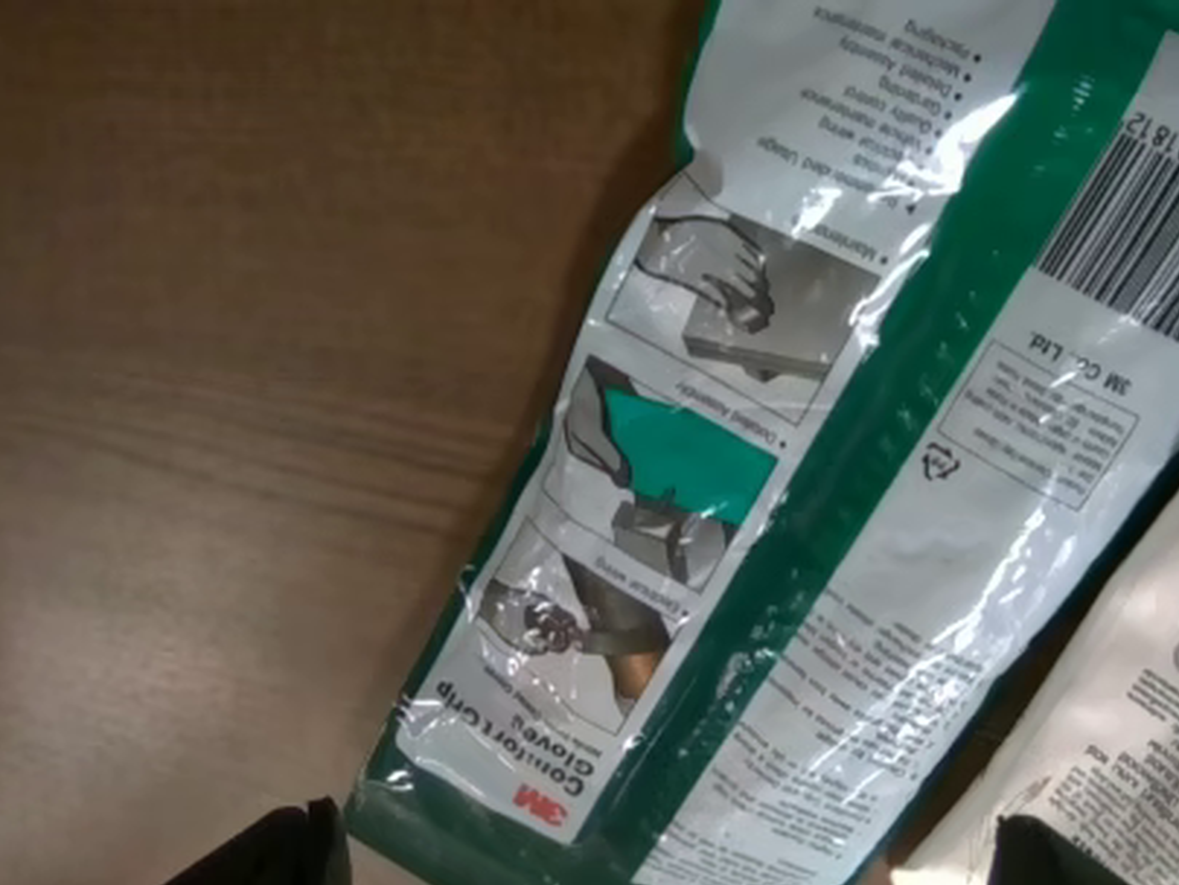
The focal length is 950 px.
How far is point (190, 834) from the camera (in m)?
0.351
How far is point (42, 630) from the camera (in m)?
0.346
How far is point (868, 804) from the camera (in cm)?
24.1
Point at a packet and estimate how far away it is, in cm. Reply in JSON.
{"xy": [1017, 208], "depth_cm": 18.6}
